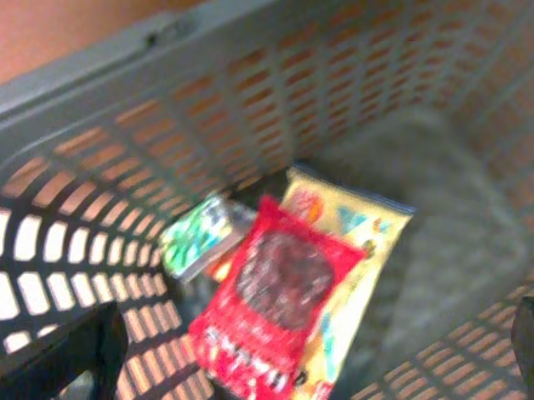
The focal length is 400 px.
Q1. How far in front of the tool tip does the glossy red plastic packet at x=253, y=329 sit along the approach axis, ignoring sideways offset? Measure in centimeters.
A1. The glossy red plastic packet at x=253, y=329: 18.5 cm.

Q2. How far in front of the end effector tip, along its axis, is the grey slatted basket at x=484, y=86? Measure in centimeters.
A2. The grey slatted basket at x=484, y=86: 30.8 cm.

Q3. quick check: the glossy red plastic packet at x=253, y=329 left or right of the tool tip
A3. left

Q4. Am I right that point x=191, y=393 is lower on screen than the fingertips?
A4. Yes.

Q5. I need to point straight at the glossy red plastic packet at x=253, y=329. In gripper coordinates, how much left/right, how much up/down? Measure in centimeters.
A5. Move the gripper 6.2 cm to the left and 19.8 cm down.

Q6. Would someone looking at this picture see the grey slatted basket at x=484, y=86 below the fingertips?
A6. No.

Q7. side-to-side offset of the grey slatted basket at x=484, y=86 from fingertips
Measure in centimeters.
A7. Something like 15.5 cm to the right.

